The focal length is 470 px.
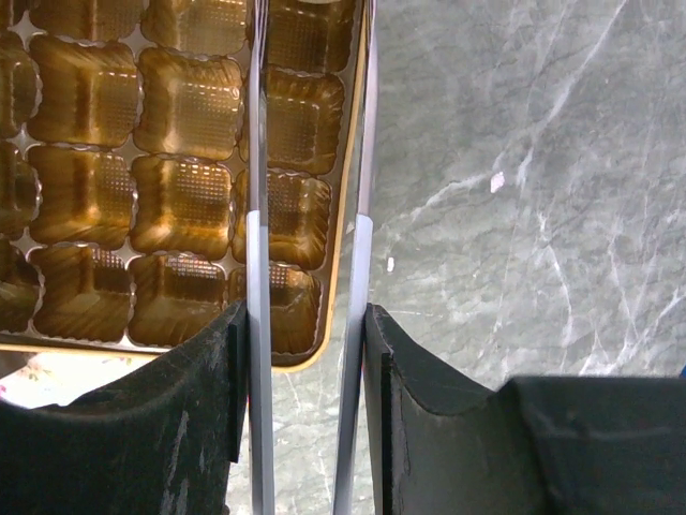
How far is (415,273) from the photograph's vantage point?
27.0 centimetres

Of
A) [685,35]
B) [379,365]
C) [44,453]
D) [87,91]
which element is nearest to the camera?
[44,453]

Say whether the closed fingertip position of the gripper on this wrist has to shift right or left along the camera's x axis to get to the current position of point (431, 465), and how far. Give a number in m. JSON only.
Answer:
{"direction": "right", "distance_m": 0.020}

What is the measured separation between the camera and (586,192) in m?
0.27

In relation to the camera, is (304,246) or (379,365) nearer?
(379,365)

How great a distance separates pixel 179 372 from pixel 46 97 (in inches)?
6.50

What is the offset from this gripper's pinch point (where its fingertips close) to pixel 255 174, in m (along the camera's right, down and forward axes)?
(-0.020, -0.046, 0.009)

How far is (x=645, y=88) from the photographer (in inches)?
10.37

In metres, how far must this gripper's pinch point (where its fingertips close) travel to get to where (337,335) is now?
0.13

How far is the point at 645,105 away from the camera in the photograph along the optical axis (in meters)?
0.27

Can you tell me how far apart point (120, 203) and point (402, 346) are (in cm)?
18.2

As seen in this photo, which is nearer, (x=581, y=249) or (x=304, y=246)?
(x=304, y=246)

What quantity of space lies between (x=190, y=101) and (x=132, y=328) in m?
0.12

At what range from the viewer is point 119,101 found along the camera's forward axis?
22.1cm

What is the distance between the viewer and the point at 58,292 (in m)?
0.21

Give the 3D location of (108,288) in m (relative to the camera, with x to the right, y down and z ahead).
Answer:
(-0.119, 0.015, 0.231)

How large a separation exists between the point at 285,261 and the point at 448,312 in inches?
4.00

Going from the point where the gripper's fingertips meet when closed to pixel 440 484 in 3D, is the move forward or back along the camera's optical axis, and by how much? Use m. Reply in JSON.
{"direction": "back", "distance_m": 0.092}

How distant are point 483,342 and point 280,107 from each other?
18.0 centimetres

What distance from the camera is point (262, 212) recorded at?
0.15 meters

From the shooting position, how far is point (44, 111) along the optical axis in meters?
0.19

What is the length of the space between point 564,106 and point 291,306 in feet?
0.61

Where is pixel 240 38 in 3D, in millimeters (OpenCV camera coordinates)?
(-52, -110, 230)

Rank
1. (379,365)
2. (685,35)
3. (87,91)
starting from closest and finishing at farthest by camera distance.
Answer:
(379,365) < (87,91) < (685,35)

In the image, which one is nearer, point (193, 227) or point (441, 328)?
point (193, 227)

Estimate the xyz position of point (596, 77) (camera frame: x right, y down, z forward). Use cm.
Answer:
(14.0, -9.9, 25.9)

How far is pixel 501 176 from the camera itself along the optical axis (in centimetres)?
26.5
